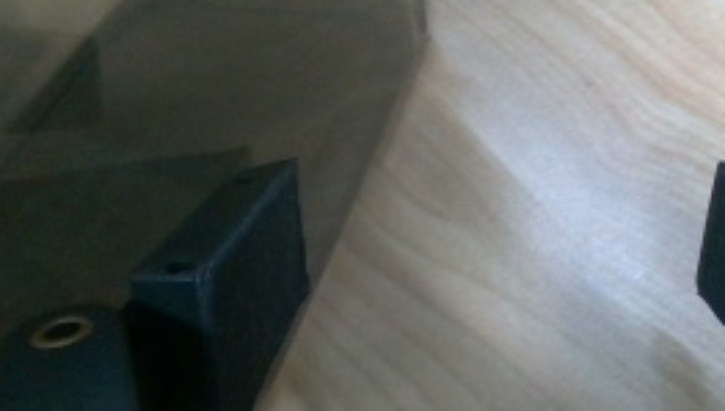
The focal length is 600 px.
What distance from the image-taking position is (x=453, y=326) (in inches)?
5.19

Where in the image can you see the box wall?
[111,23]

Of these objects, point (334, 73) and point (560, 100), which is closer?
point (560, 100)

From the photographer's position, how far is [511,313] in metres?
0.13

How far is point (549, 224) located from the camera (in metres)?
0.14

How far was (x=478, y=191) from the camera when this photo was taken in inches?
5.80

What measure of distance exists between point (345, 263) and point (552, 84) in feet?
0.24

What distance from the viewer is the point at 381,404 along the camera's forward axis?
0.421ft

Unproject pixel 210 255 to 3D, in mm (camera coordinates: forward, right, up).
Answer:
(73, -17, -6)

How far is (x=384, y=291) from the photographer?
5.55 inches

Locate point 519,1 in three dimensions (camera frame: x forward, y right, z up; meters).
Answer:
(0.176, 0.048, 0.062)

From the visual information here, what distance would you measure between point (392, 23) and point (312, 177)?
0.193 ft

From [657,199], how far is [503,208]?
3.6 centimetres

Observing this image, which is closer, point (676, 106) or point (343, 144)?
point (676, 106)

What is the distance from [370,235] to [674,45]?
0.10 meters

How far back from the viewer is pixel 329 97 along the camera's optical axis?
17.7 cm

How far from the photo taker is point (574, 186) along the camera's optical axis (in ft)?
0.46

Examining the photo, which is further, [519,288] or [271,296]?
[519,288]
